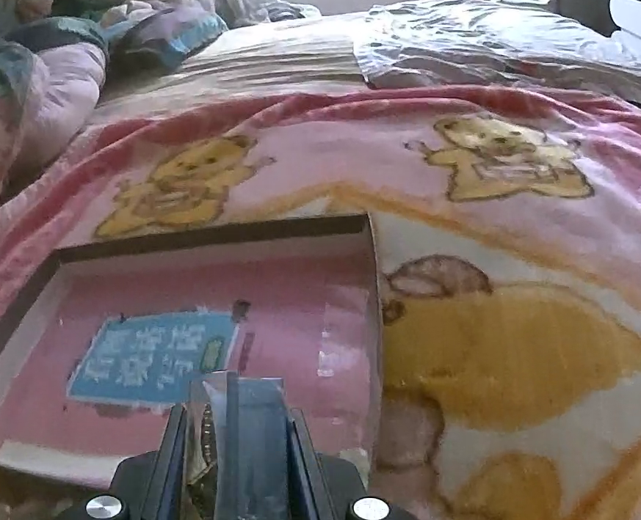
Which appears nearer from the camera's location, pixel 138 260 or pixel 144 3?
pixel 138 260

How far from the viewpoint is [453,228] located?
380 mm

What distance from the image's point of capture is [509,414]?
0.236 metres

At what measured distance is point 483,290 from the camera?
12.50 inches

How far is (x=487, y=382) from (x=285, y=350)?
0.436 feet

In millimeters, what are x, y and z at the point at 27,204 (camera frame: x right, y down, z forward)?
(-405, -89, 536)

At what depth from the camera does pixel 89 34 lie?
973mm

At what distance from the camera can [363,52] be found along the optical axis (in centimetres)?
90.4

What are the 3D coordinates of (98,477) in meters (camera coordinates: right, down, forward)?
(-0.131, 0.132, 0.225)

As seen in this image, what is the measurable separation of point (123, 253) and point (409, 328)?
0.846 ft

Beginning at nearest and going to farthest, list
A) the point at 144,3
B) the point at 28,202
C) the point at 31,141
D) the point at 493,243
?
the point at 493,243 → the point at 28,202 → the point at 31,141 → the point at 144,3

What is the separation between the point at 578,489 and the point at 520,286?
6.26 inches

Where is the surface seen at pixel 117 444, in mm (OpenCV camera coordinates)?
(-126, 116, 245)

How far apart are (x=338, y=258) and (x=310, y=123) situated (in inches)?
12.08

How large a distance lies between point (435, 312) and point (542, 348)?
0.080 m

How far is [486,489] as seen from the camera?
0.203 m

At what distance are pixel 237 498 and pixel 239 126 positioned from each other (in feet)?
1.883

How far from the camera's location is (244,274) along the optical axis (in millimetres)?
363

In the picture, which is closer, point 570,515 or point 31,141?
point 570,515

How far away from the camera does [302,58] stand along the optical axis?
3.118 ft

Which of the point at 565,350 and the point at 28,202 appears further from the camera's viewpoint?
the point at 28,202

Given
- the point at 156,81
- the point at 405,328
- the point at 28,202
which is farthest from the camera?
the point at 156,81

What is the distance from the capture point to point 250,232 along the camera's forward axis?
36.5 cm
